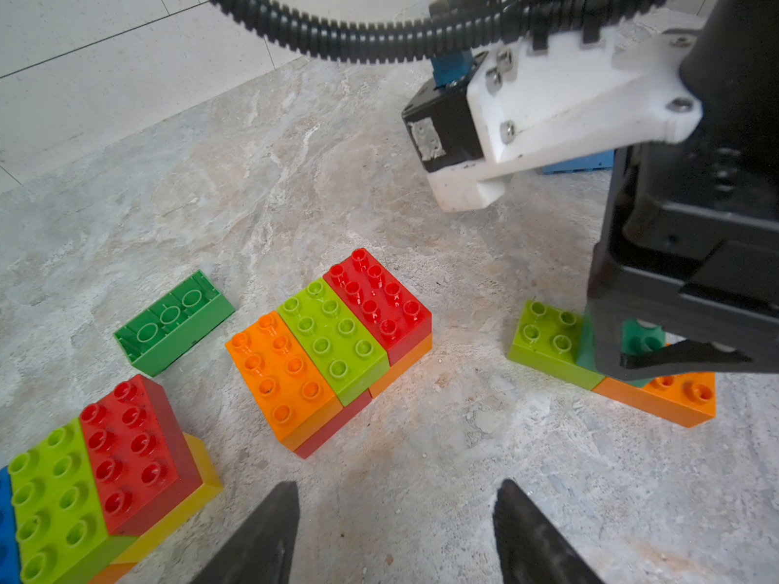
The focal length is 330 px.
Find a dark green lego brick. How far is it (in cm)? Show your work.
Location: (164, 331)
Opposite edges: (156, 302), (191, 347)
Size in the image = √((191 − 156)² + (347 − 302)²) = 57 px
Actual size ≈ 3.8 cm
Depth = focal length × actual size / size in the image = 330 × 3.8 / 57 = 22.0 cm
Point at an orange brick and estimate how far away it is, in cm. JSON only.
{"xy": [294, 396], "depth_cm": 15.6}
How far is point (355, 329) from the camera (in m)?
0.169
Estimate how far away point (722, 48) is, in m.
0.079
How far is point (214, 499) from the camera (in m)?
0.171
